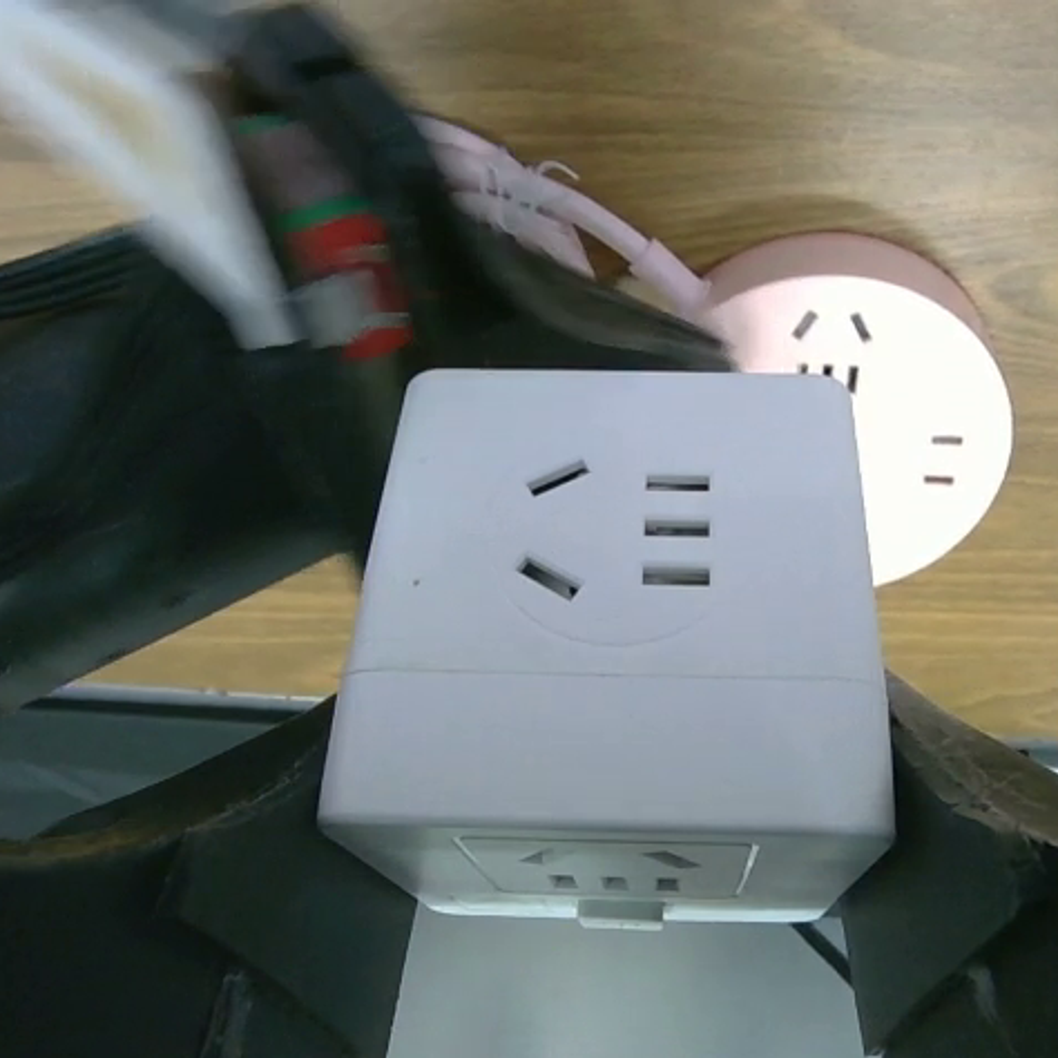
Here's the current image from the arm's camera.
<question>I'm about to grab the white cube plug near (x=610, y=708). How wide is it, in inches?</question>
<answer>2.3 inches.</answer>
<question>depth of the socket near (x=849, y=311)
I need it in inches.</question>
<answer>8.4 inches.</answer>
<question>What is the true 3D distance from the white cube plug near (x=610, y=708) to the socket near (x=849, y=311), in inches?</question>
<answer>5.9 inches.</answer>
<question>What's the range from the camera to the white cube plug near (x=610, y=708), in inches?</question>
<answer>3.7 inches.</answer>
